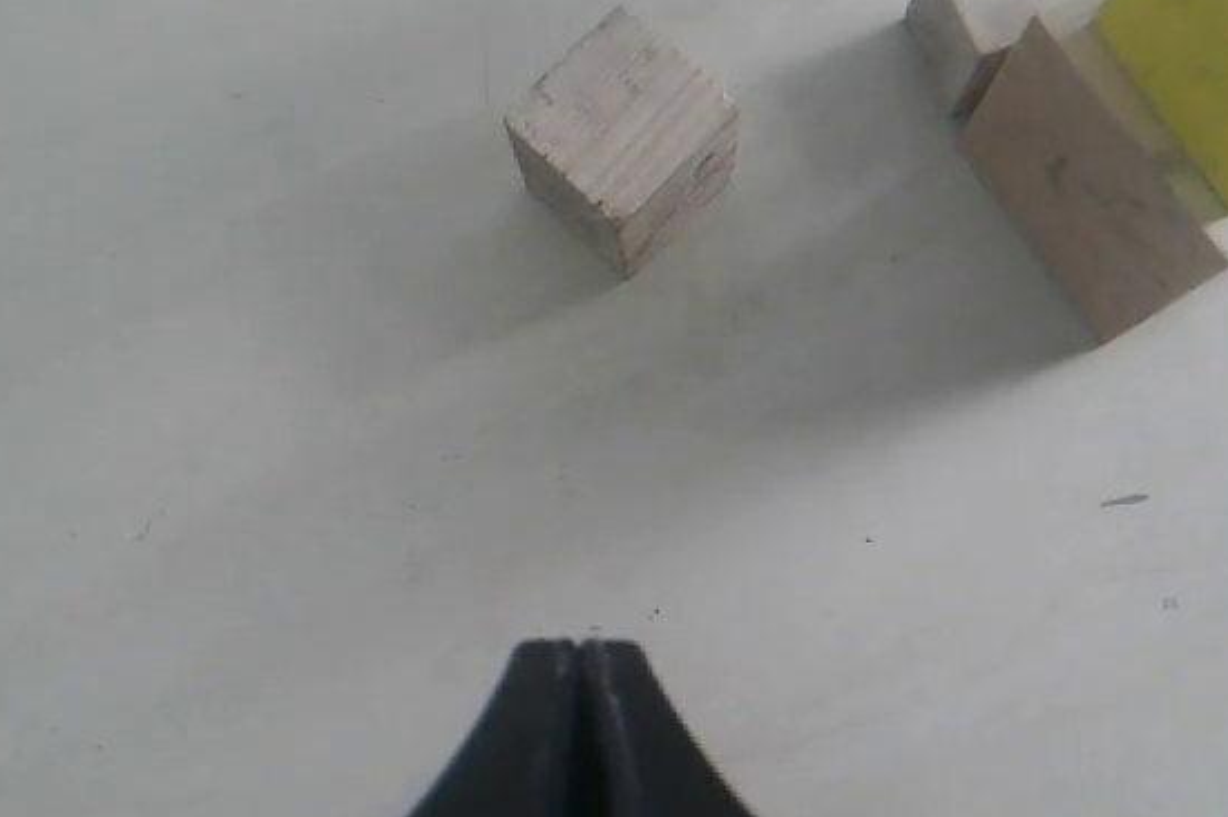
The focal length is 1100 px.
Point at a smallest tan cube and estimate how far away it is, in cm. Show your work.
Position in the image: (621, 135)
Edge pixels: (553, 67), (695, 209)
Size in the image = √((695 − 553)² + (209 − 67)²) = 201 px
True size ≈ 6.2 cm
Depth = focal length × true size / size in the image = 1100 × 6.2 / 201 = 33.9 cm
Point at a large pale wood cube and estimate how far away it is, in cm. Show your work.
Position in the image: (1083, 166)
Edge pixels: (987, 94), (1214, 276)
Size in the image = √((1214 − 987)² + (276 − 94)²) = 291 px
True size ≈ 8.3 cm
Depth = focal length × true size / size in the image = 1100 × 8.3 / 291 = 31.4 cm
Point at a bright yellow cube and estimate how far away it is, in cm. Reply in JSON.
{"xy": [1197, 21], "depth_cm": 24.6}
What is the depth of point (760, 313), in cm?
35.5
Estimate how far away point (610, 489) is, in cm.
34.9
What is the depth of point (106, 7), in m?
0.40
